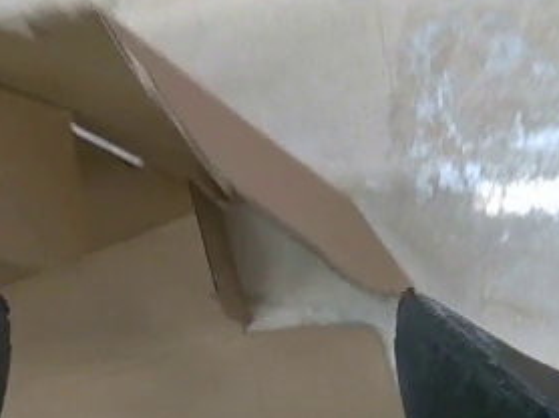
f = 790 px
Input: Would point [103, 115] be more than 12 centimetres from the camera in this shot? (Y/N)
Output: Y
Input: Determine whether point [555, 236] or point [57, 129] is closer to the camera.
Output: Point [57, 129]
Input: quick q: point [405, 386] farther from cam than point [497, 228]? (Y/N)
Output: N
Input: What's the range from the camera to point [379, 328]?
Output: ~32.6 centimetres
